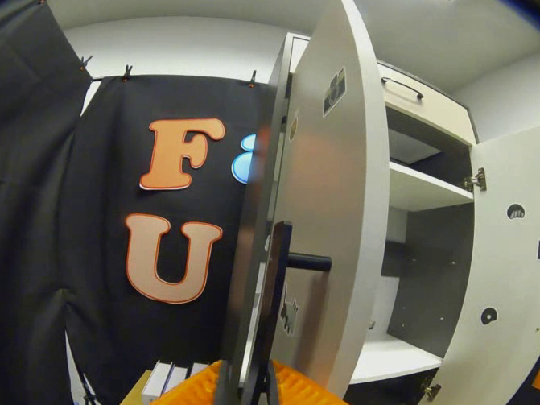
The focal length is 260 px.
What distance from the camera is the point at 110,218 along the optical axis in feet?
1.11

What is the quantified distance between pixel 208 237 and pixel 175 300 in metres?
0.12

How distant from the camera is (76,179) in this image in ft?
1.11

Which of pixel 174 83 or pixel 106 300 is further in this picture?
pixel 174 83

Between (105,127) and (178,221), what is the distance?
0.24 metres

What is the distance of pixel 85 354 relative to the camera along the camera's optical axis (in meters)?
0.28

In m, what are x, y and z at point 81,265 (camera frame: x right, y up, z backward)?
(-0.297, -0.103, -0.316)

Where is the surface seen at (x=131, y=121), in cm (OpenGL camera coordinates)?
(-22.6, 16.4, -37.0)

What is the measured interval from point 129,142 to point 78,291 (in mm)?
291

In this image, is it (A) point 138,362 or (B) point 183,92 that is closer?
(A) point 138,362

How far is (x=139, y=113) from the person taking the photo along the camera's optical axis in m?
0.37

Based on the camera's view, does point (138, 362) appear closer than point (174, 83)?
Yes

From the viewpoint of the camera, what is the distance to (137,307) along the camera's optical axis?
0.32m

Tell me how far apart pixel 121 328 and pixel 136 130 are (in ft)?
1.20

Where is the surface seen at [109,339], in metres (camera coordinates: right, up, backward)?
(-0.258, -0.243, -0.299)

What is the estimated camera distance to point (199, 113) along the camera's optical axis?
38.5cm

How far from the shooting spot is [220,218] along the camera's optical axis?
1.176 ft

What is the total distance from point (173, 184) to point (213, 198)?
0.214 feet

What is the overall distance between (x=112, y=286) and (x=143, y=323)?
0.268 ft

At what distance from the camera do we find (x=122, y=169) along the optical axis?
354 millimetres

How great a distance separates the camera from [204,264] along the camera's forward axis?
34.3cm
